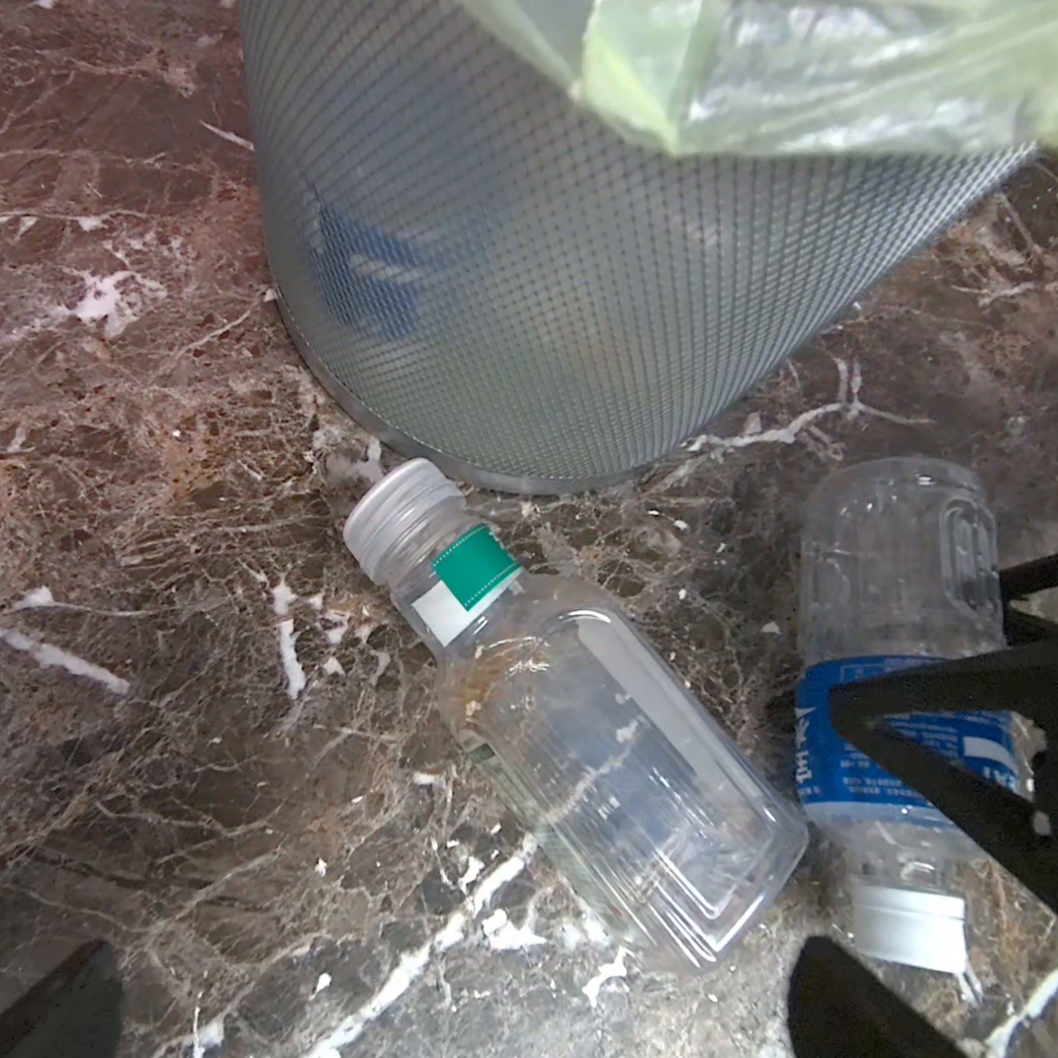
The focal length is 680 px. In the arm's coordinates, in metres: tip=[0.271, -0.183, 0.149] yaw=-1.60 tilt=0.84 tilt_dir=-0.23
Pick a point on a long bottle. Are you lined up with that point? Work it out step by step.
Long bottle: at (621, 773)
Spot straight below the gripper: (350, 909)
Gap right in the picture ≈ 0.068 m
Gap up in the picture ≈ 0.035 m
Picture right, in the arm's axes = (cos(yaw), sin(yaw)) = (cos(-1.60), sin(-1.60)) = (-0.029, -1.000)
Picture up, in the arm's axes = (-sin(yaw), cos(yaw)) = (1.000, -0.029)
Move = gap right × picture right + gap up × picture up = 0.068 × (-0.029, -1.000) + 0.035 × (1.000, -0.029) = (0.033, -0.069) m
New position = tip + move = (0.271, -0.183) + (0.033, -0.069) = (0.304, -0.252) m
Length of the move = √(0.033² + (-0.069)²) = 0.076 m
Lined up (within 0.02 m)? 0.076 ≥ 0.02, so no
